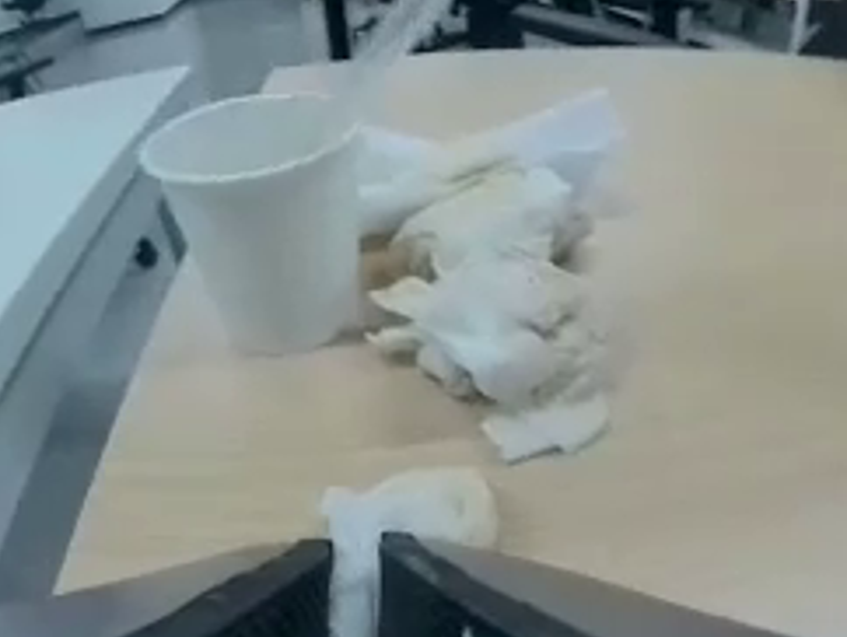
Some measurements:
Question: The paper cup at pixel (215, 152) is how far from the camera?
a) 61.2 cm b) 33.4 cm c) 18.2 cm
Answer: c) 18.2 cm

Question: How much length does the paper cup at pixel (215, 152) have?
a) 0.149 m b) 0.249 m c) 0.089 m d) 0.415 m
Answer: c) 0.089 m

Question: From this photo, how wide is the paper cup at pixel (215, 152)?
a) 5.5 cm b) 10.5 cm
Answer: a) 5.5 cm

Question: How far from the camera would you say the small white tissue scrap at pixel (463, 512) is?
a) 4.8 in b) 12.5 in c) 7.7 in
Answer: a) 4.8 in

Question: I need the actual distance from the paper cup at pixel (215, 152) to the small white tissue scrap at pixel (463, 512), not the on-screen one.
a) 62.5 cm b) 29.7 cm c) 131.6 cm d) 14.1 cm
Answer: d) 14.1 cm

